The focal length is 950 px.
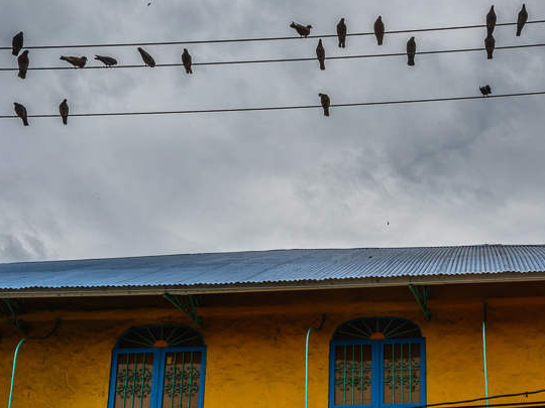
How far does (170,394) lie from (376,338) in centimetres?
337

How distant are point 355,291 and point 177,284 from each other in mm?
2844

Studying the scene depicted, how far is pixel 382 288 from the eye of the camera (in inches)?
591

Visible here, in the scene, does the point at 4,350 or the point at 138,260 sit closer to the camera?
the point at 4,350

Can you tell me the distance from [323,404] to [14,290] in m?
5.02

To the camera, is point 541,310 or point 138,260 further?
point 138,260

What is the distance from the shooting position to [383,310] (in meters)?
15.0

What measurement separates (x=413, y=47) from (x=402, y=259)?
15.0 ft

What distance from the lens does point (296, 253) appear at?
65.1 ft

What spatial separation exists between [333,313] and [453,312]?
188 cm

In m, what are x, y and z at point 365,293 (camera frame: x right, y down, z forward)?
(1.48, 1.42, 15.14)

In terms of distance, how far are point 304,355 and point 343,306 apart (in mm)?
979

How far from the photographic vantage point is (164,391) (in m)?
15.2

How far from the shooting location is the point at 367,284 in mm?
13837

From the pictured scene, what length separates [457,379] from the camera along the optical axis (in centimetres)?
1440

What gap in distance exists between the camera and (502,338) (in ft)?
47.5

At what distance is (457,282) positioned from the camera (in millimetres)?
13674

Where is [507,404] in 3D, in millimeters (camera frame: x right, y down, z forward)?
(3253, 2782, 13260)

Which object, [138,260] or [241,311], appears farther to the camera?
[138,260]

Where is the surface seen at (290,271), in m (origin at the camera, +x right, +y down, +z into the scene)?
(0.29, 1.10, 15.60)

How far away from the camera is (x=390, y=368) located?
14.7 meters
